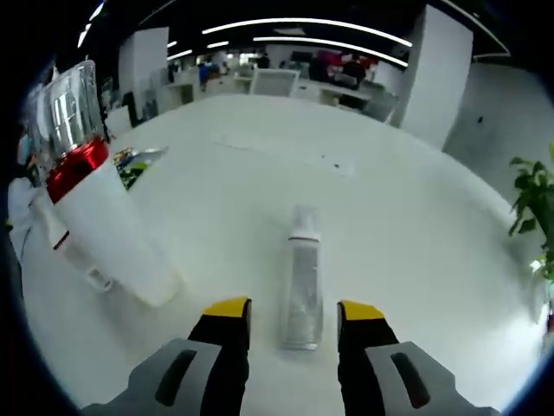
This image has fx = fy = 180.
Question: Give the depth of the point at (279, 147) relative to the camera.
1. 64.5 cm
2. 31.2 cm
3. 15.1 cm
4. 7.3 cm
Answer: 2. 31.2 cm

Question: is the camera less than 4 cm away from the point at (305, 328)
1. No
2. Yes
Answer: 1. No

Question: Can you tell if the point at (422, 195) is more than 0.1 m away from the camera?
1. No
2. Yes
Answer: 2. Yes

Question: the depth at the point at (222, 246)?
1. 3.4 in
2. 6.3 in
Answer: 2. 6.3 in

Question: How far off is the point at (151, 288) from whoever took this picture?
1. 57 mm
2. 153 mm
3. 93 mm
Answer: 3. 93 mm

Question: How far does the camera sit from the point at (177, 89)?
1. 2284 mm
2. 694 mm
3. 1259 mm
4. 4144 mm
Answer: 1. 2284 mm

